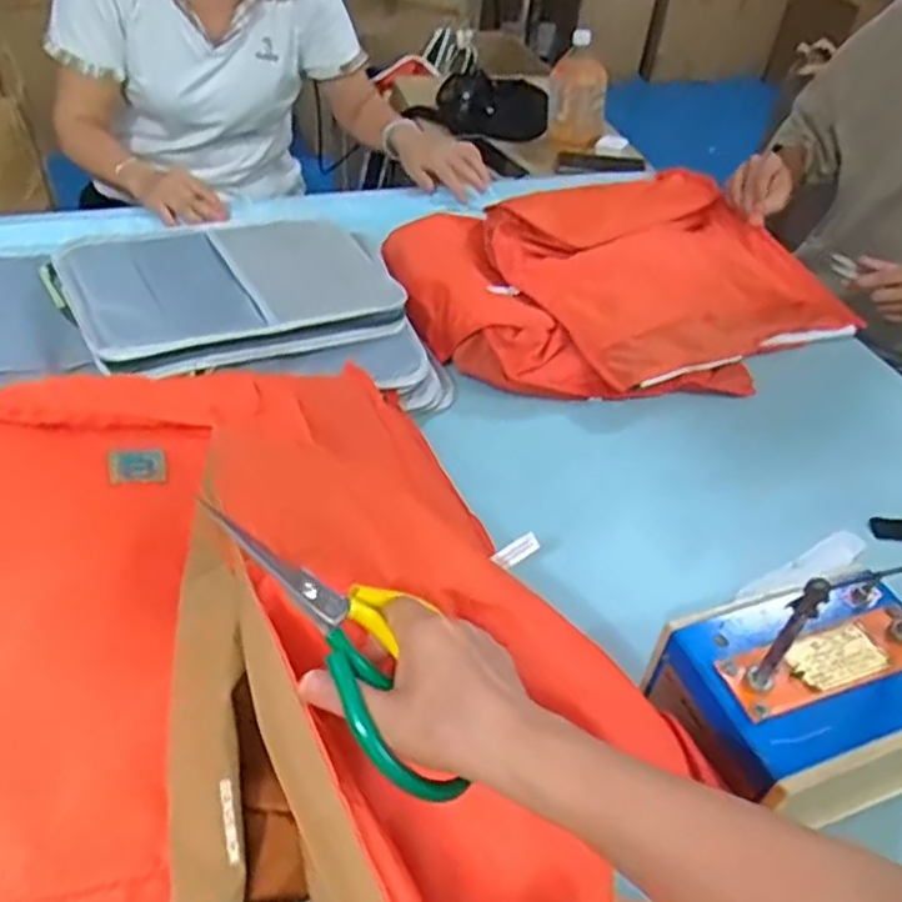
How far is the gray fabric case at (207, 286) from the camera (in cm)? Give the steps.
Endpoints: (70, 312), (375, 255)
True size ≈ 33.0 cm
Size in the image = √((375 - 70)² + (312 - 255)²) = 310 px
Focal length ≈ 800 px
Depth = focal length · true size / size in the image = 800 · 33.0 / 310 = 85.2 cm
